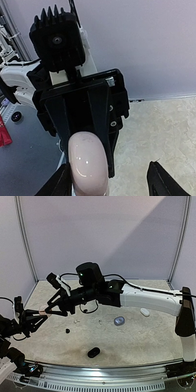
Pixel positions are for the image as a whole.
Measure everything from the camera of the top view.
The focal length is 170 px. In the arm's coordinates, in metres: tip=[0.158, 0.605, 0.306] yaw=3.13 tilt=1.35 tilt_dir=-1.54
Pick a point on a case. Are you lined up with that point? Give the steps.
Case: pixel (89, 164)
Spot straight below the gripper: (110, 171)
Offset right in the image ≈ -0.008 m
Offset up in the image ≈ -0.001 m
Image right, in the arm's axes = (cos(yaw), sin(yaw)) = (cos(3.13), sin(3.13)) = (-1.000, 0.012)
Image up, in the arm's axes = (-sin(yaw), cos(yaw)) = (-0.012, -1.000)
Move = offset right × image right + offset up × image up = -0.008 × (-1.000, 0.012) + (-0.001) × (-0.012, -1.000) = (0.008, 0.001) m
New position = tip + move = (0.158, 0.605) + (0.008, 0.001) = (0.166, 0.606) m
Length of the move = √(0.008² + 0.001²) = 0.008 m
Lined up (within 0.02 m)? 0.008 < 0.02, so yes
